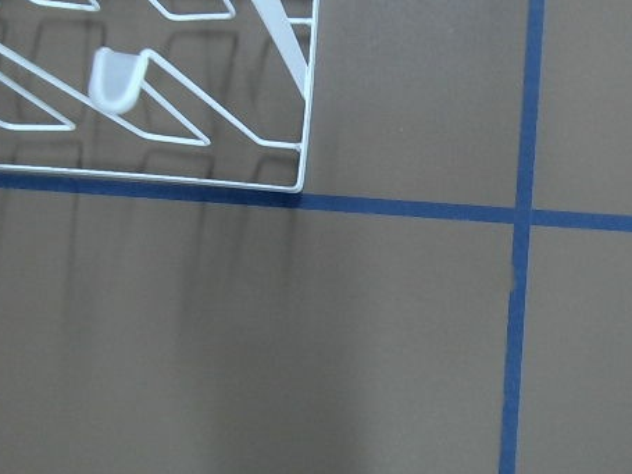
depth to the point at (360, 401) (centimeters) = 39
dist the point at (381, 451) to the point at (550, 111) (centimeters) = 23
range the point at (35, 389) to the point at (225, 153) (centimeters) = 19
